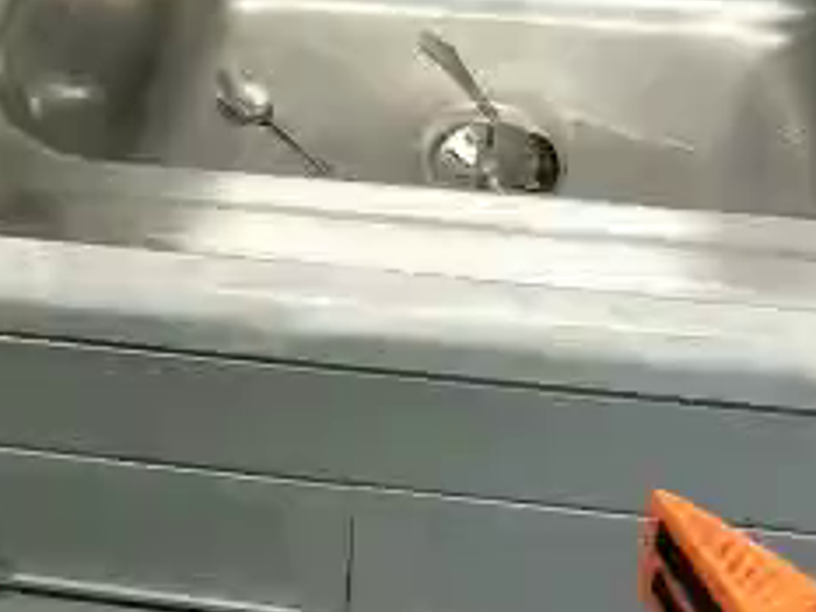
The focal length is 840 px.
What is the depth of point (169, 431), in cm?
43.2
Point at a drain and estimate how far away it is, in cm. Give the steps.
Pixel: (495, 155)
Edge pixels: (428, 146), (557, 155)
Size in pixels = √((557 − 428)² + (155 − 146)²) = 129 px
Actual size ≈ 9.6 cm
Depth = focal length × actual size / size in pixels = 840 × 9.6 / 129 = 62.5 cm
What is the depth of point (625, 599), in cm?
70.1
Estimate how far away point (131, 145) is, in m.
0.589
